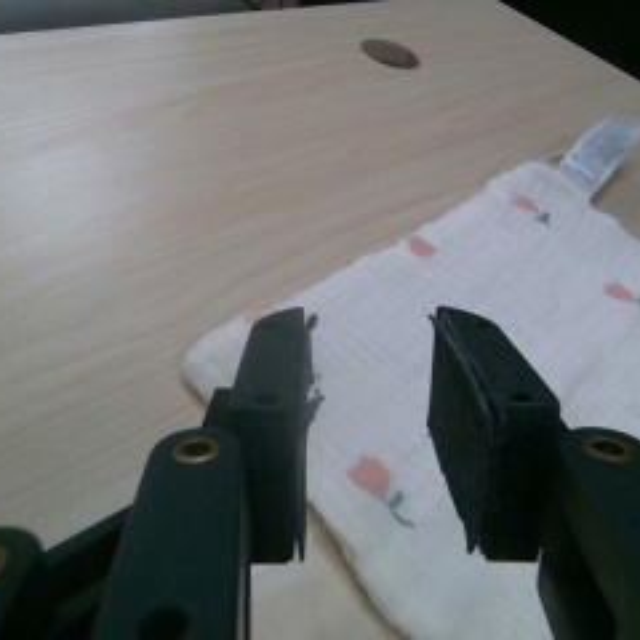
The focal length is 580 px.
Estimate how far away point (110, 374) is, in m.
0.208
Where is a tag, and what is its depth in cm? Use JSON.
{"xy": [588, 166], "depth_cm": 39.9}
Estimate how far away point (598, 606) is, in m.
0.065
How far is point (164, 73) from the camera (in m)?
0.353
